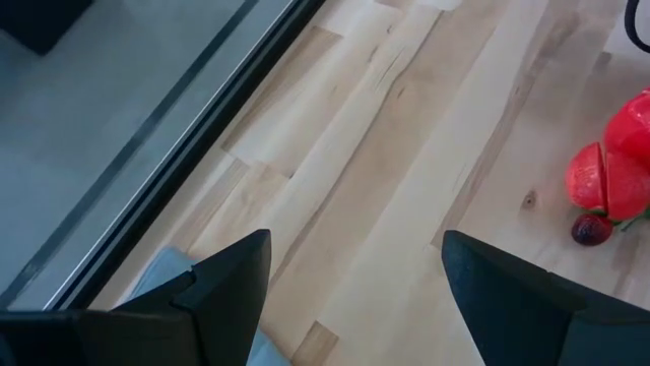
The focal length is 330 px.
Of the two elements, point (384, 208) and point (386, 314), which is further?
point (384, 208)

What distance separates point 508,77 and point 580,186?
122 millimetres

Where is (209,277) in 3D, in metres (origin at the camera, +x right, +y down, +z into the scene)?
(-0.026, 0.020, 0.071)

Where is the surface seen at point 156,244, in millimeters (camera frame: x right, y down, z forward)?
(-162, 55, 310)

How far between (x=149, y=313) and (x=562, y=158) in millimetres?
297

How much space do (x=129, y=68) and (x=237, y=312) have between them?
2.318 m

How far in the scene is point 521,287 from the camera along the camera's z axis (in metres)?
0.069

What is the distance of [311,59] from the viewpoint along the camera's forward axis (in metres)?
0.351

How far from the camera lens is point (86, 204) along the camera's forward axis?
5.372ft

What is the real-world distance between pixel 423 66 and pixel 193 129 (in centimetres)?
23.6

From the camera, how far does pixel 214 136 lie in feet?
1.109

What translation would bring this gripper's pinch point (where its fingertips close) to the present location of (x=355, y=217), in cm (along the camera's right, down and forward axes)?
(1.4, 0.6, 16.7)

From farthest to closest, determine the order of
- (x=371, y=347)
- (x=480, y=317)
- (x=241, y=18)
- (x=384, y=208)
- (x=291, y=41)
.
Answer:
(x=241, y=18)
(x=291, y=41)
(x=384, y=208)
(x=371, y=347)
(x=480, y=317)

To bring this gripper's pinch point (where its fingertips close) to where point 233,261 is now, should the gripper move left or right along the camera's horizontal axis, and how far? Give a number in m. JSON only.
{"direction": "left", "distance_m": 0.033}

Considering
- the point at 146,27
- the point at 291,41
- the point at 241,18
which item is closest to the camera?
the point at 291,41

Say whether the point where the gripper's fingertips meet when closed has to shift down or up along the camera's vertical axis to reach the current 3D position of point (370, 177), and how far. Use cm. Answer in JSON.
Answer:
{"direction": "up", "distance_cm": 2.7}

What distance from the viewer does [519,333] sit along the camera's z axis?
0.070 meters

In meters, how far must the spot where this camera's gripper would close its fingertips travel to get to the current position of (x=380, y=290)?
0.157

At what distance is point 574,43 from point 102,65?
243.7 cm

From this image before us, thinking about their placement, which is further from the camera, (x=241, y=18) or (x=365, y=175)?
(x=241, y=18)

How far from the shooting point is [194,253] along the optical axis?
0.979 ft

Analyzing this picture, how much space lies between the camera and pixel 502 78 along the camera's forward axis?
293 mm

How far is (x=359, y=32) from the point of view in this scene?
350mm

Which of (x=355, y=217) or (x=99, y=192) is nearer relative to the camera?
(x=355, y=217)

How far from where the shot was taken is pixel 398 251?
0.847 ft

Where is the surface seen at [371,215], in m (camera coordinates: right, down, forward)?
(0.036, 0.024, 0.275)

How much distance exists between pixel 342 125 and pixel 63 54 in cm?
263.7
